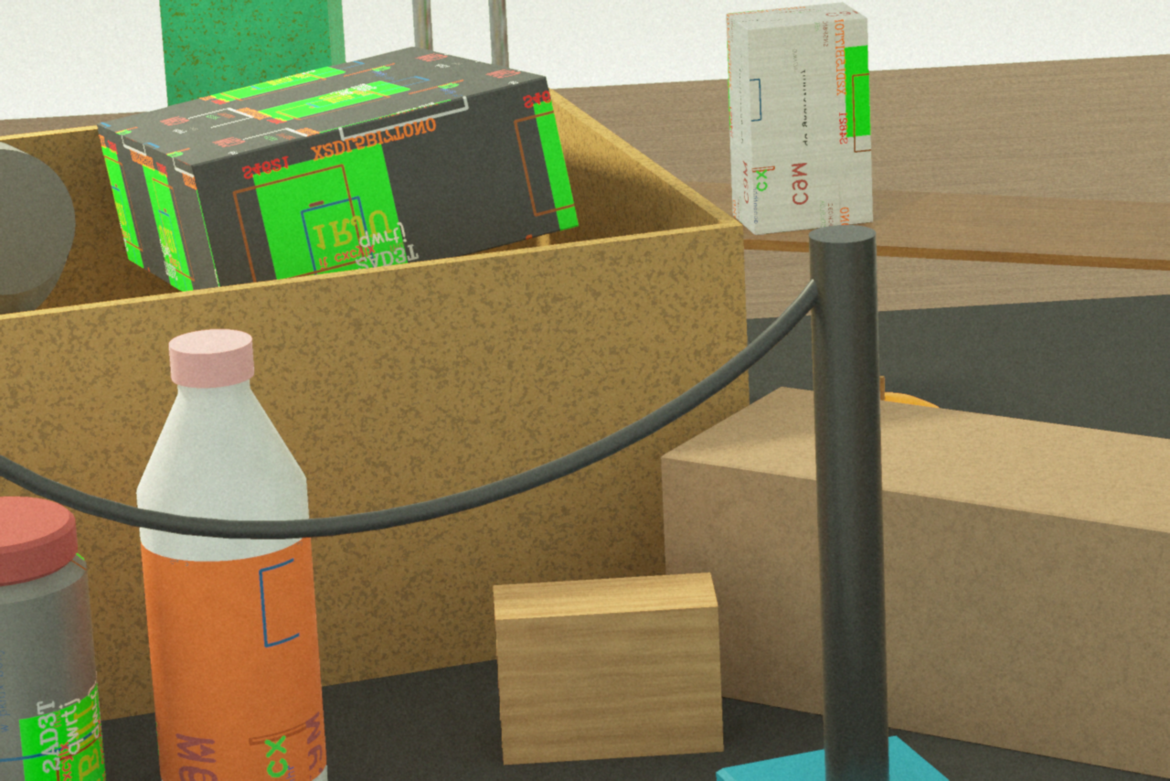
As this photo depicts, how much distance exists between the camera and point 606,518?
1.614 metres

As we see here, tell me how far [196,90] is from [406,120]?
2227 mm

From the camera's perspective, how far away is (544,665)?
59.02 inches

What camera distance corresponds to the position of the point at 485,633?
5.289 feet

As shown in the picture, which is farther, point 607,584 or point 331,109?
point 331,109

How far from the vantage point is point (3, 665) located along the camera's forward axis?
142.0 cm

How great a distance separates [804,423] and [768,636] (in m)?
0.090

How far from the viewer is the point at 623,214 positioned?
1.734 m

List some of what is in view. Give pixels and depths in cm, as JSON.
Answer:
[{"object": "bottle", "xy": [229, 590], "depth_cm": 142.7}, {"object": "box", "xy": [339, 171], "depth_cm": 159.5}]

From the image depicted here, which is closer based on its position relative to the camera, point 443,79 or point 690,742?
point 690,742

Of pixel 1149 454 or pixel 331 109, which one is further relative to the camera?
pixel 331 109

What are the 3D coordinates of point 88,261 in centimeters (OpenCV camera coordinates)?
(-23.0, -6.0, 182.4)

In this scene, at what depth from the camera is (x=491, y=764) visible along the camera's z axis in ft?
4.957

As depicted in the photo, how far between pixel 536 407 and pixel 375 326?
77mm

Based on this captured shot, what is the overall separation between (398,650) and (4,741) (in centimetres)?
22.1

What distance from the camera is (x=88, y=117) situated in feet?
20.263

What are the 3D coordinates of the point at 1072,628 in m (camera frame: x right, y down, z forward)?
(0.182, 0.089, 1.471)

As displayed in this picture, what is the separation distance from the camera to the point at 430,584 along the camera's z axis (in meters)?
1.599
